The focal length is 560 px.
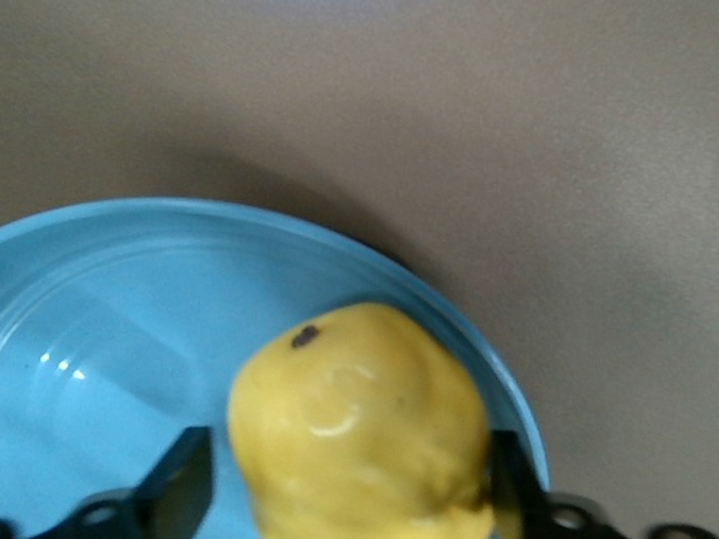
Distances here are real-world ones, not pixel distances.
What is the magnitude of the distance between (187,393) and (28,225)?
0.213ft

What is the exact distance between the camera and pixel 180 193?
6.15 inches

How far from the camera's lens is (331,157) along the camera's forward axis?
0.495ft

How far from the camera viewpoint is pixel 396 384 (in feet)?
0.401

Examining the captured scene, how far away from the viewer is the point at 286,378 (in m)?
0.127

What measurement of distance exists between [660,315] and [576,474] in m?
0.063

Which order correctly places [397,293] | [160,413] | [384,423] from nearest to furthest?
[384,423] → [397,293] → [160,413]

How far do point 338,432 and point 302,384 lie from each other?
0.042 feet

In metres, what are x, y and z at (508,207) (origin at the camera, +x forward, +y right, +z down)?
(0.154, 0.042, -0.017)

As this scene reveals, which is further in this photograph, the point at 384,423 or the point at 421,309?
the point at 421,309

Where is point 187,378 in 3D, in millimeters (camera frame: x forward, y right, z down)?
(169, -50, 32)

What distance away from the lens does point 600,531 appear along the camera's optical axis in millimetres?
106

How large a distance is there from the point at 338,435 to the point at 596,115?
0.343 ft

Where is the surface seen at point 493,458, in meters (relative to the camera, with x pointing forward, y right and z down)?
(0.142, 0.034, 0.048)

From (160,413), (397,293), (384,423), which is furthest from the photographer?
(160,413)

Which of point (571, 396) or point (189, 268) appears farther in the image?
point (571, 396)

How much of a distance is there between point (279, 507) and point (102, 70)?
4.57 inches

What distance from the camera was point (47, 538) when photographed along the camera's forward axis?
0.114m

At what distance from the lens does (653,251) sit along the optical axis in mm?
158

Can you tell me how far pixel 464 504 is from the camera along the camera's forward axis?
0.131m

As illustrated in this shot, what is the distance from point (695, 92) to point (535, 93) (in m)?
0.043

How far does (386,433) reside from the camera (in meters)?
0.121
